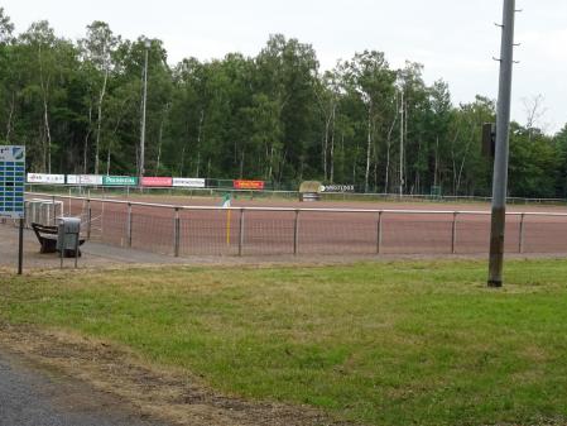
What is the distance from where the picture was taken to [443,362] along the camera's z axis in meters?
7.65

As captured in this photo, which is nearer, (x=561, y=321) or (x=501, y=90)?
(x=561, y=321)

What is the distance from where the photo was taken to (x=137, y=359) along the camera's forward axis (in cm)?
769

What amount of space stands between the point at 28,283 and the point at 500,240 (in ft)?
25.7

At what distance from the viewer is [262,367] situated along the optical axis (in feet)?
24.3

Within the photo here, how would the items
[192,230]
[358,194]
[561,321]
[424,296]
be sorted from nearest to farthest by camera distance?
[561,321] → [424,296] → [192,230] → [358,194]

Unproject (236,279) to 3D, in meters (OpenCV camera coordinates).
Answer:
(-0.79, 1.14, 13.60)

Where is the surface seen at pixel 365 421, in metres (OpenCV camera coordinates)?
(0.59, 1.51, 5.84)

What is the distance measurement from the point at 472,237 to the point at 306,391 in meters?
23.5

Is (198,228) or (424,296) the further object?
(198,228)

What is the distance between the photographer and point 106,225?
2571 cm

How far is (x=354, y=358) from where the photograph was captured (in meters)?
7.77

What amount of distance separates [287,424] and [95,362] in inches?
101

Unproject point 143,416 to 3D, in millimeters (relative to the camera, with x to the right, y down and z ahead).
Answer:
(-1031, 1497, 5862)

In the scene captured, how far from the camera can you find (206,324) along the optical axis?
9414 mm

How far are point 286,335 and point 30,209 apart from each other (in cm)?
1874

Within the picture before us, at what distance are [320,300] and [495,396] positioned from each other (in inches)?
201

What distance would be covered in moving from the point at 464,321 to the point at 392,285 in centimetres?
368

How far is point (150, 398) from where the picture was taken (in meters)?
6.38

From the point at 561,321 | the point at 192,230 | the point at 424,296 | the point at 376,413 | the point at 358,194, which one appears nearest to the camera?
the point at 376,413

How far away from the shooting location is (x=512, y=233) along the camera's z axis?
3053 centimetres

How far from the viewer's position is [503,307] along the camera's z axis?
35.9 ft

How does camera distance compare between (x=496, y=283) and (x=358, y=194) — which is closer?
(x=496, y=283)
